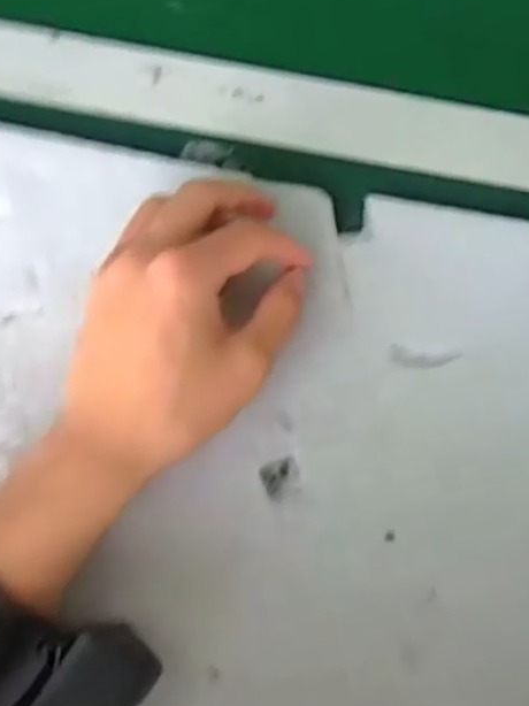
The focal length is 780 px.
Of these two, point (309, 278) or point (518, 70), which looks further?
point (518, 70)

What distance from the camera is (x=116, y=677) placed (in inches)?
11.76

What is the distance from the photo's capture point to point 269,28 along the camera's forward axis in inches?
24.65

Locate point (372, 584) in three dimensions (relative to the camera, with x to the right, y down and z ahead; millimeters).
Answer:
(45, 93, 335)

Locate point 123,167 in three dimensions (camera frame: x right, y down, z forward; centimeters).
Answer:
(-6.9, -9.3, 37.9)

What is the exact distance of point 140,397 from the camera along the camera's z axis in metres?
0.302

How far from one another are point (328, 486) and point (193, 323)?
3.81 inches

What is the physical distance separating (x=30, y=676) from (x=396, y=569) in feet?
0.474

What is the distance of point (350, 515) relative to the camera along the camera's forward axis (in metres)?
0.342

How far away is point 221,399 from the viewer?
310mm

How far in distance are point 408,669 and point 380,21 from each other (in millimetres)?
500

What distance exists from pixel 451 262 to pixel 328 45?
0.350 meters

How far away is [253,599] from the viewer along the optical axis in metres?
0.334

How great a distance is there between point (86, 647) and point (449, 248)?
0.224m

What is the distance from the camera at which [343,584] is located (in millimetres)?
336

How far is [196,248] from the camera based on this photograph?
1.005ft

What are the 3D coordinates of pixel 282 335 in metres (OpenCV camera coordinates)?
(0.008, -0.009, 0.323)

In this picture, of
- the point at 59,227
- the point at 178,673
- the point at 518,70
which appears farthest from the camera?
the point at 518,70

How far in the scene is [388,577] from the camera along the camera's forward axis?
1.101 ft

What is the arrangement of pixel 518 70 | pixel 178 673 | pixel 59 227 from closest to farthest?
pixel 178 673
pixel 59 227
pixel 518 70

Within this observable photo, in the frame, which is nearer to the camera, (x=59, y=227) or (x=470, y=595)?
(x=470, y=595)

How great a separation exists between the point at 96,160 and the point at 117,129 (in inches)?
0.79

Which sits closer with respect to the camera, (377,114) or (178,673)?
(178,673)
